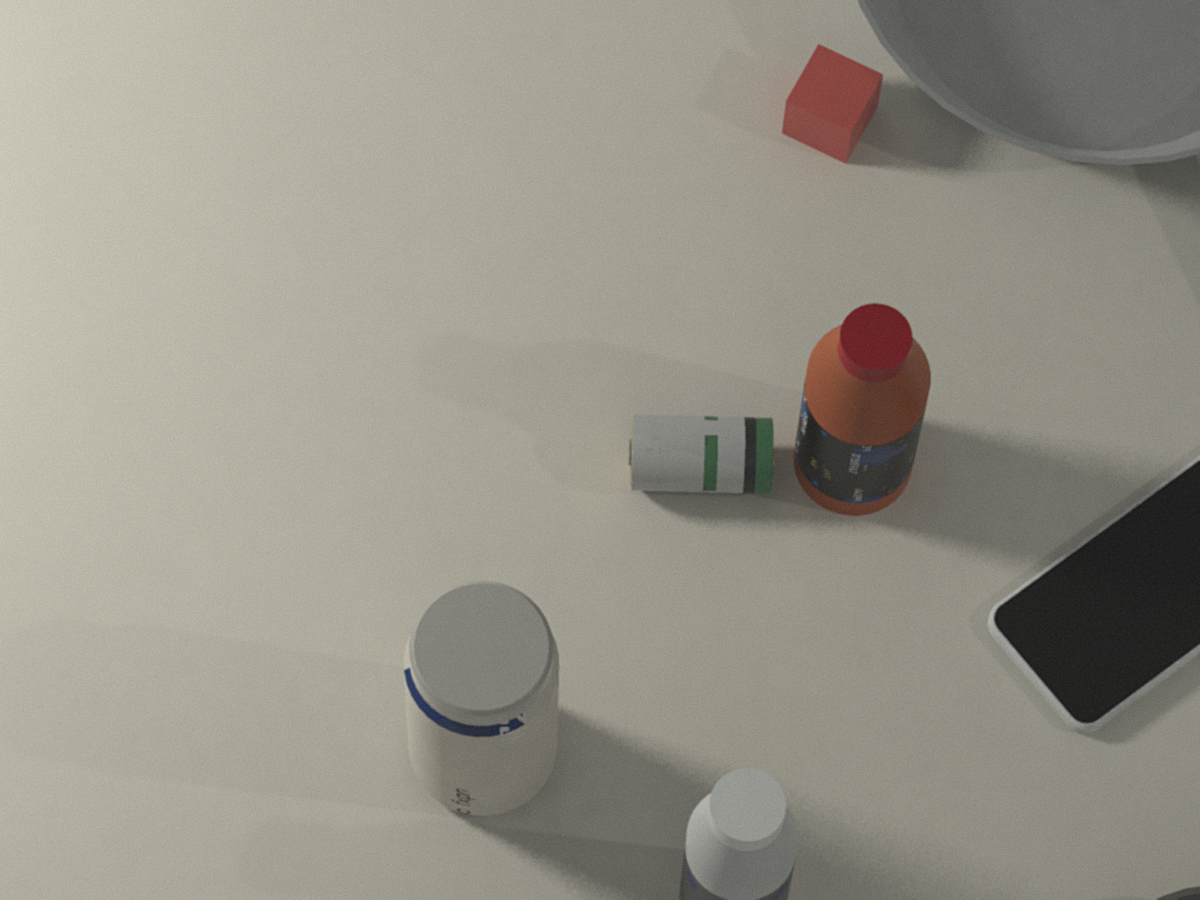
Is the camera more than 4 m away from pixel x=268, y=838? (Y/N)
N

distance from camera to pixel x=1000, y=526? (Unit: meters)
1.95 m

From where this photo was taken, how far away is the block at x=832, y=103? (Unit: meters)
1.99 m

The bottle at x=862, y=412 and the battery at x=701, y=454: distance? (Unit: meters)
0.10 m

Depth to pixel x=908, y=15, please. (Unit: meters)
2.04 m

